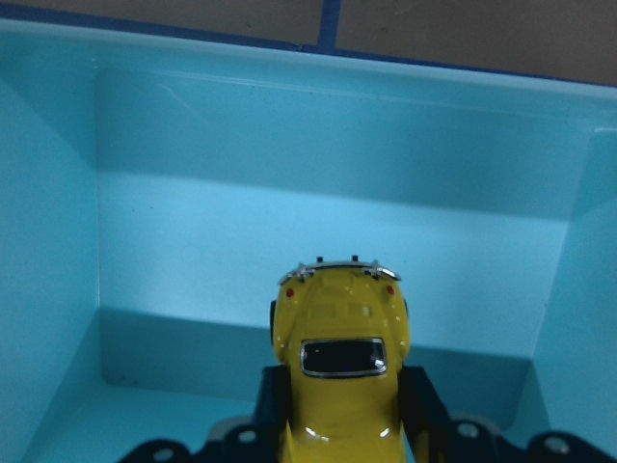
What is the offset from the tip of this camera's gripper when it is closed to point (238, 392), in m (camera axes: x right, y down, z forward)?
(-0.064, 0.058, 0.163)

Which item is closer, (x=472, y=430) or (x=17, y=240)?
(x=472, y=430)

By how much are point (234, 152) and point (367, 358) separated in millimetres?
174

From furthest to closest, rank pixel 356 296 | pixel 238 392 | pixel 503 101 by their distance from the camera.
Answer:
pixel 238 392 → pixel 503 101 → pixel 356 296

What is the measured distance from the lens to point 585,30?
0.826 feet

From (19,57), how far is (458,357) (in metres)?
0.306

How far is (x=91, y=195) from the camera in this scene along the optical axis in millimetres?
280

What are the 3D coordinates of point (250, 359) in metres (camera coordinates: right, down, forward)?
(-0.042, 0.090, 0.315)

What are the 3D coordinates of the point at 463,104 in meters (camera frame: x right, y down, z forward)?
(0.088, -0.073, 0.258)

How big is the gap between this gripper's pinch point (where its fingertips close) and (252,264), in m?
0.149

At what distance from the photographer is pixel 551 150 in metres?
0.267

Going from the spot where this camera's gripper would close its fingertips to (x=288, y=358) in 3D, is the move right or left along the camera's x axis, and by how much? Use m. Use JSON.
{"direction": "left", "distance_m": 0.019}

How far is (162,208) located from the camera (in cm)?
28.7

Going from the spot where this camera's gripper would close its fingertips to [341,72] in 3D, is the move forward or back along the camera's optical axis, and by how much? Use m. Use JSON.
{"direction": "forward", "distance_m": 0.028}

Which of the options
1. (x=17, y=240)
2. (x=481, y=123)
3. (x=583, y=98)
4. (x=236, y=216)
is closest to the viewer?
(x=583, y=98)

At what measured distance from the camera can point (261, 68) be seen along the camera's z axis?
203 mm

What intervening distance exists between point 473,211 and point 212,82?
0.581 feet

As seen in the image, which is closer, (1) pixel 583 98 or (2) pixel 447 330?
(1) pixel 583 98

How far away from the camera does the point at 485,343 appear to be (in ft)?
1.000

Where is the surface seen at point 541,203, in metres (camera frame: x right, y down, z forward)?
(0.143, -0.018, 0.277)

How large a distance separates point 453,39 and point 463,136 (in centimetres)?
5.5

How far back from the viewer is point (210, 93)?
0.265 metres

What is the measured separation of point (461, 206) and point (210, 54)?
0.176 m

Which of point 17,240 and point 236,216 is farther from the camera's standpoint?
point 236,216

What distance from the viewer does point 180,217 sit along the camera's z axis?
0.288m

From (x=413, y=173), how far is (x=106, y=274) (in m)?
0.212

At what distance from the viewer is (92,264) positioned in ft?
0.961
